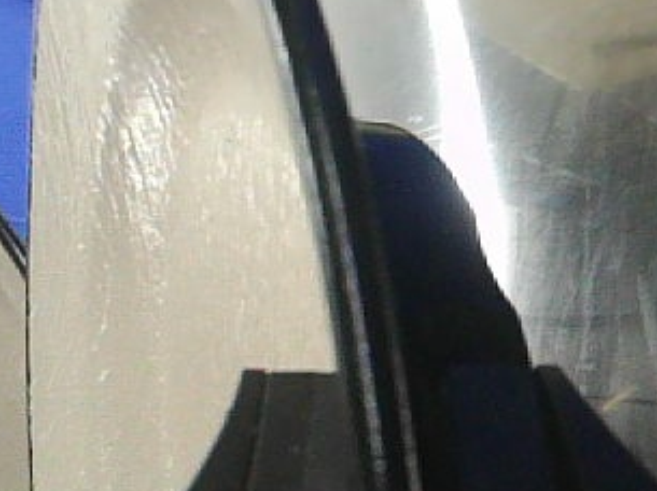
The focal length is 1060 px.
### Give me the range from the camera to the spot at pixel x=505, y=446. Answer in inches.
3.9 inches

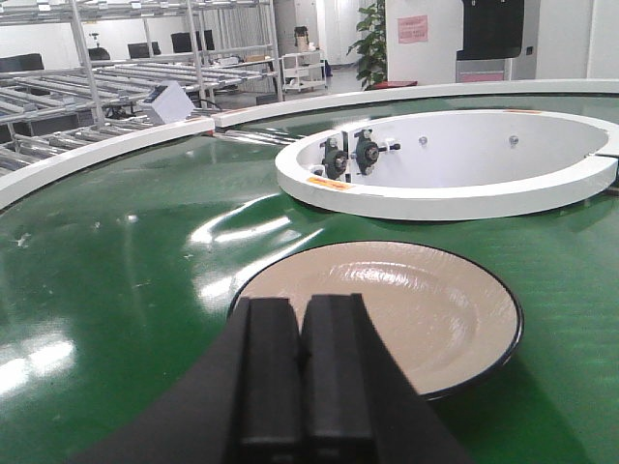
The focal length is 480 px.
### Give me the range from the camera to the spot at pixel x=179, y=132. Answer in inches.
52.1 inches

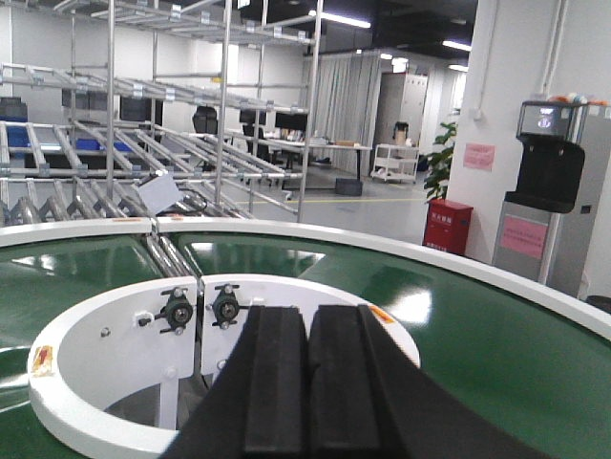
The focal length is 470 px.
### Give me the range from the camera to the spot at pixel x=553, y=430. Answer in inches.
27.7 inches

